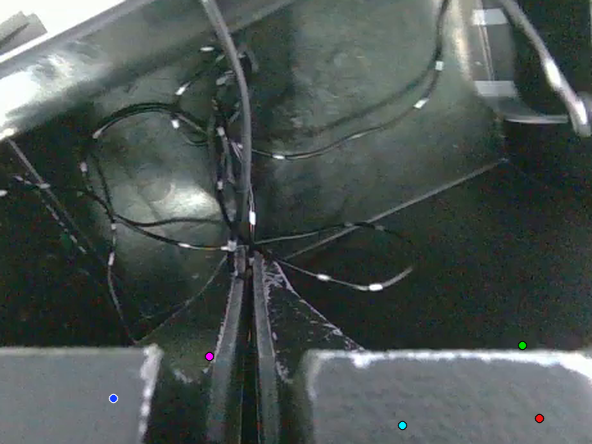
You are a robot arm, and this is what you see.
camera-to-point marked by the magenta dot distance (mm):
73
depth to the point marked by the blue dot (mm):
31
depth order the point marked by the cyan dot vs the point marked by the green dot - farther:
point marked by the green dot
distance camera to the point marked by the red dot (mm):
32
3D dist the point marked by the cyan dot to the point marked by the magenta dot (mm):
46
